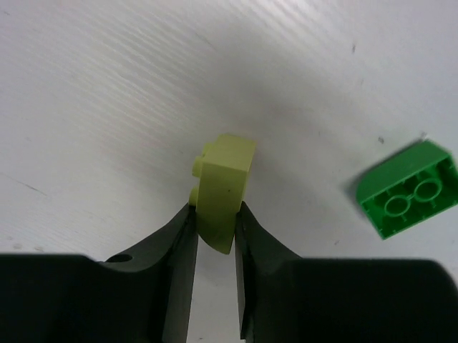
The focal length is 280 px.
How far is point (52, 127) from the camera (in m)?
0.153
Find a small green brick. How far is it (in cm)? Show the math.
Position in the image: (412, 186)
Opposite edges: (393, 157), (425, 219)
Span in pixels = √((425 − 393)² + (219 − 157)²) = 70 px
Real span ≈ 3.7 cm
Distance from the camera = focal length × real span / span in pixels = 280 × 3.7 / 70 = 14.8 cm
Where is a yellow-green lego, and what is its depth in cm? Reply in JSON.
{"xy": [223, 164], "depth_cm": 11.4}
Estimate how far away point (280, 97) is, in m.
0.141
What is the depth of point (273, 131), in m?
0.150
